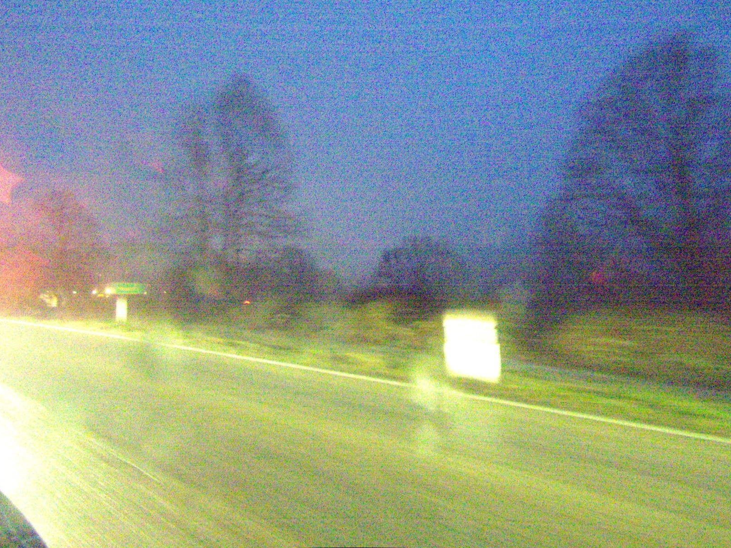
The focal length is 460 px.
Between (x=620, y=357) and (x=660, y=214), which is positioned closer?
(x=620, y=357)

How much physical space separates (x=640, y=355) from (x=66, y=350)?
11788 millimetres

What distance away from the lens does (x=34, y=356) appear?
29.4 feet

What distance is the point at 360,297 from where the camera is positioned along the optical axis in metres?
16.3

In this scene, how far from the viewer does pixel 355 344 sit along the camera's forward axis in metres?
12.8

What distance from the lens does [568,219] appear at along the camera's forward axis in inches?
1491

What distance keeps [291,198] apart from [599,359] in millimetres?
23455

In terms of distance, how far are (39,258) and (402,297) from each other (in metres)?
68.4

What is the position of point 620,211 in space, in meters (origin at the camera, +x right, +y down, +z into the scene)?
(22.11, -5.26, 40.07)

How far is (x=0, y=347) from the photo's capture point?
10296 millimetres

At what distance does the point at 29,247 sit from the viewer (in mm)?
65896

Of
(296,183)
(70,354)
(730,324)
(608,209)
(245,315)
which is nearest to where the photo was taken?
(730,324)

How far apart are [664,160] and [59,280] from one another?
243 feet

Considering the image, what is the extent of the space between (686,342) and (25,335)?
53.1ft

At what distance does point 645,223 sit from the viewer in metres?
32.5

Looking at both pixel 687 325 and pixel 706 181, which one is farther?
pixel 706 181

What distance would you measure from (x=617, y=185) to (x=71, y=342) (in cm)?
3425

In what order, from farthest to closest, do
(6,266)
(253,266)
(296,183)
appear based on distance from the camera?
(6,266), (253,266), (296,183)

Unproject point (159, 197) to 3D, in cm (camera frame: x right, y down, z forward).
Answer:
(-1033, -374, 2264)

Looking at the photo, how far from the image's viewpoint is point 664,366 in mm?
8316

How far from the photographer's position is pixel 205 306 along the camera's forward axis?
27.1 meters

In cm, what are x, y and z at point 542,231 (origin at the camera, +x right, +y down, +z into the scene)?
(1371, -323, 3559)

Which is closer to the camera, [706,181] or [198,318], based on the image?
[198,318]
